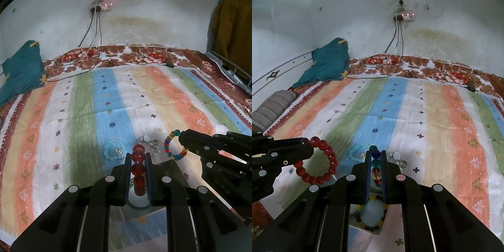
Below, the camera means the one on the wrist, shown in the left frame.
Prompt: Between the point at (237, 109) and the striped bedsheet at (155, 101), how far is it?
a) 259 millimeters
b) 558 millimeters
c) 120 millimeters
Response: b

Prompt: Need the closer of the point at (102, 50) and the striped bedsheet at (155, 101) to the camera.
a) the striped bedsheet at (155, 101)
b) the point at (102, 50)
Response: a

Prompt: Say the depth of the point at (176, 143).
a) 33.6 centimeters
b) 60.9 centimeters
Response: a

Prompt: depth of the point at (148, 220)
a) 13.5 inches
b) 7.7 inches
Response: b

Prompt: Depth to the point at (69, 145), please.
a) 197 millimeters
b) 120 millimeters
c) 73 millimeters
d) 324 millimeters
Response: d

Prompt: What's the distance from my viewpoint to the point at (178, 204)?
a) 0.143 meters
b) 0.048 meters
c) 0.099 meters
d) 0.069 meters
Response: b

